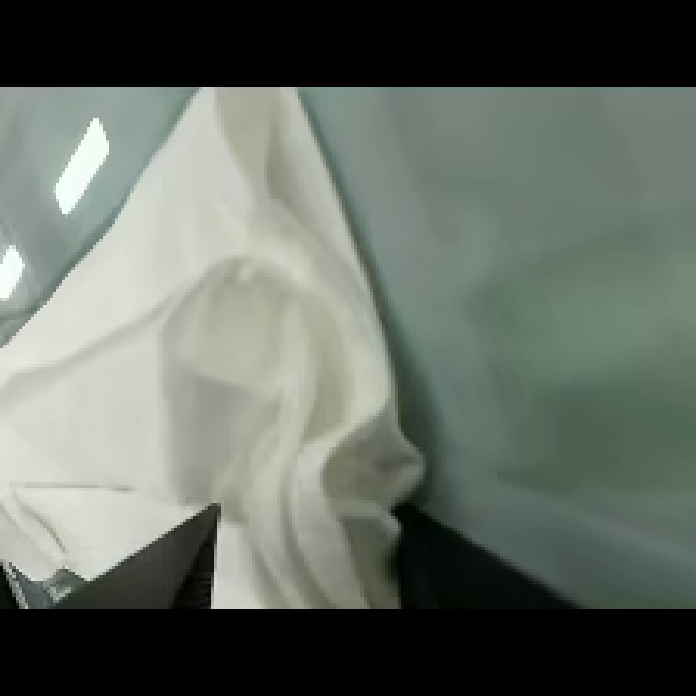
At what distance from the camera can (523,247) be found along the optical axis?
0.392ft

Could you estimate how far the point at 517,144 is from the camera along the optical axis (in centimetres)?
11.3

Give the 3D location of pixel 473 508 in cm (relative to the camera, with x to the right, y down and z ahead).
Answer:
(3.8, 2.7, 15.6)

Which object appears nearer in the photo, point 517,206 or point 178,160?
point 517,206

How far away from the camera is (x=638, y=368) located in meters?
0.112

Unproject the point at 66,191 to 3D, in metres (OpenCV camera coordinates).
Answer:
(-0.089, -0.074, 0.269)

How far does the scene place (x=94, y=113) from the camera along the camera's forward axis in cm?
22.5

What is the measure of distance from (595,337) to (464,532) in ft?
0.207

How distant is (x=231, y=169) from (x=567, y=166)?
8.2 cm

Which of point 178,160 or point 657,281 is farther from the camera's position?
point 178,160

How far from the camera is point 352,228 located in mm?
151

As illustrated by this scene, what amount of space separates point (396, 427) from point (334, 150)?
0.200 feet

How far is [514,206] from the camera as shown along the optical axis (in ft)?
0.386

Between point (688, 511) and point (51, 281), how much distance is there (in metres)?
0.282

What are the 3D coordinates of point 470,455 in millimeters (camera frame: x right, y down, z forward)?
(36, 14, 150)

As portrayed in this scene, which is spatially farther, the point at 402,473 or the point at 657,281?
the point at 402,473

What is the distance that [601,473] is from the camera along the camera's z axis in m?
0.126

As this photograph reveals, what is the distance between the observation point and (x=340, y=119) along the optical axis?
14.2cm

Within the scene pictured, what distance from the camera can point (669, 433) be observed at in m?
0.112

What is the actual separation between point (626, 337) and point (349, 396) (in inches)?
2.52

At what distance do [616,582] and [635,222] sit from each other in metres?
0.068
